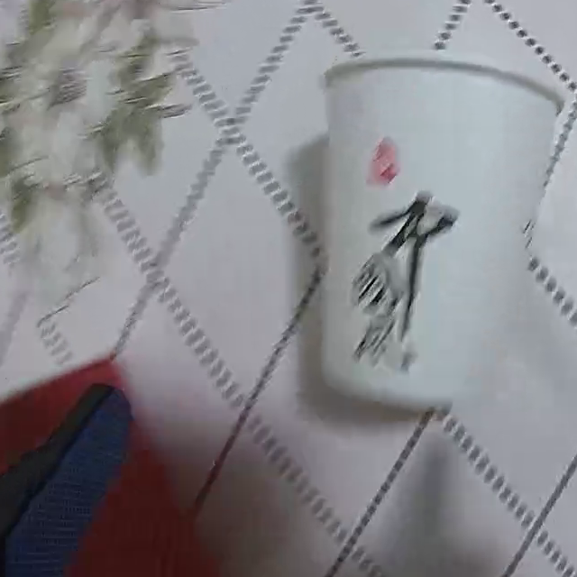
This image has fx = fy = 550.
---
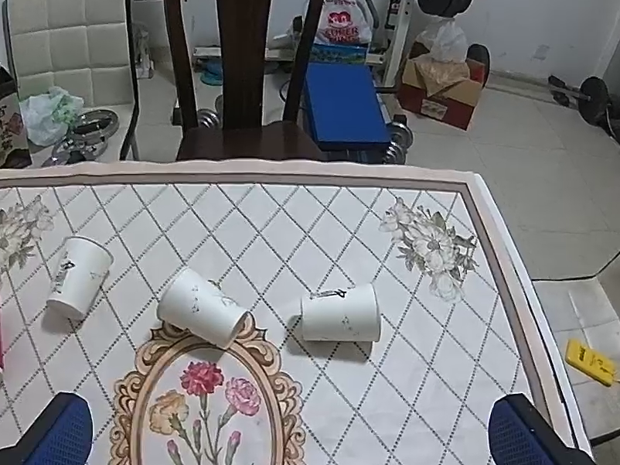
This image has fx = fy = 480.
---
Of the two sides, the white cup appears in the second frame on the left.
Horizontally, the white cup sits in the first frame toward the right.
